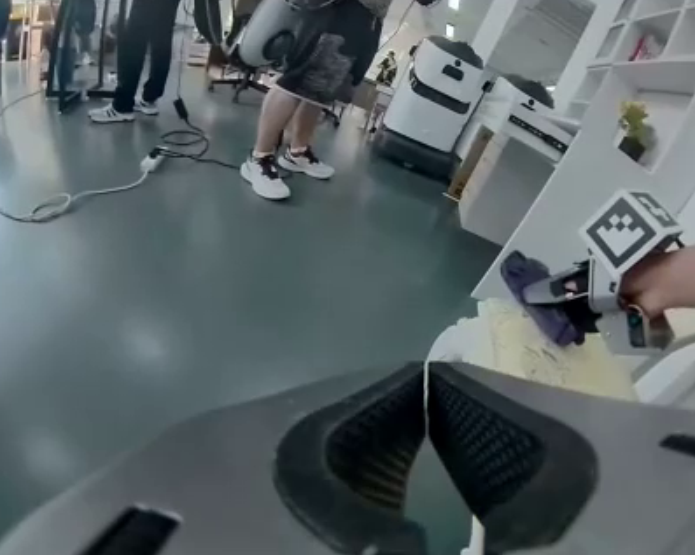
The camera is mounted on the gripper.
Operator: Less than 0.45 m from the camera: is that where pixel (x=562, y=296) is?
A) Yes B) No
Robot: A) Yes
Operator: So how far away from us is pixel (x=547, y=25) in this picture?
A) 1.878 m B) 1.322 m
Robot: A) 1.878 m
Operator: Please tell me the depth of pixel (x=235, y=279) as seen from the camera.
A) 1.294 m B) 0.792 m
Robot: B) 0.792 m
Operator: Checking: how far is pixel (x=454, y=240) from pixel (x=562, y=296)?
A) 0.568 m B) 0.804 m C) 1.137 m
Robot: C) 1.137 m
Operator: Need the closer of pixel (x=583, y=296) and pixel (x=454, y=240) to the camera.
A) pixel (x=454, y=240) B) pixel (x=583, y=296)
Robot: B) pixel (x=583, y=296)
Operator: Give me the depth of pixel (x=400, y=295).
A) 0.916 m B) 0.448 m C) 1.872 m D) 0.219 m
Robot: A) 0.916 m
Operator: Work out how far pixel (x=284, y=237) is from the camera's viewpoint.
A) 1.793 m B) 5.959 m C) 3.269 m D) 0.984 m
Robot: D) 0.984 m
